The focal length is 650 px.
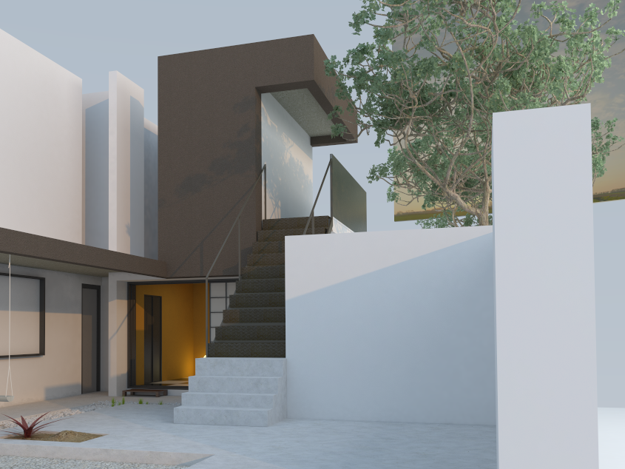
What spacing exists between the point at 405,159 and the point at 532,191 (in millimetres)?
7544

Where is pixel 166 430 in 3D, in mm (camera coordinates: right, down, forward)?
(-1578, 2109, 6805)

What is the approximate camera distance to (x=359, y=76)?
30.5 feet

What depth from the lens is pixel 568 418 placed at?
11.0 feet

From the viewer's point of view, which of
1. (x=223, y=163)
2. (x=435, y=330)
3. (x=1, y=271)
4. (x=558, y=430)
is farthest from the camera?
(x=223, y=163)

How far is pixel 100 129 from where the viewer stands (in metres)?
12.8

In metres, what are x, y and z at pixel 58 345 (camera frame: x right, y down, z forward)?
(-4.37, 1.90, 10.96)

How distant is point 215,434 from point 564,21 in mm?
6528

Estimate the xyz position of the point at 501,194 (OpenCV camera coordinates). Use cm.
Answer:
(101, -21, 360)

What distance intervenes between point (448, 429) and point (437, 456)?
1537mm

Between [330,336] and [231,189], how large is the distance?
3.85 m

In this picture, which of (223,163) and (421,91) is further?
(223,163)

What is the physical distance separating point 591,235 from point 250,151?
7800 millimetres

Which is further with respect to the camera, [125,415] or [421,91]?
[421,91]

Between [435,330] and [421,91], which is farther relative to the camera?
[421,91]

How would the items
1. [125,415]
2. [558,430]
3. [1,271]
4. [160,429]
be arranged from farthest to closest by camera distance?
1. [1,271]
2. [125,415]
3. [160,429]
4. [558,430]

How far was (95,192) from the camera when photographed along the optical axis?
12688 millimetres

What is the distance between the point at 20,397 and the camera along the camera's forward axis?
391 inches

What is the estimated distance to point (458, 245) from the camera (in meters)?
7.58

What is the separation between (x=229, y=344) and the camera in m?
8.31

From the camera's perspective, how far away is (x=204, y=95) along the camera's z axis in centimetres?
1109

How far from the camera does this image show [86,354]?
11.8 m

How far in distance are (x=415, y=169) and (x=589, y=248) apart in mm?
7666
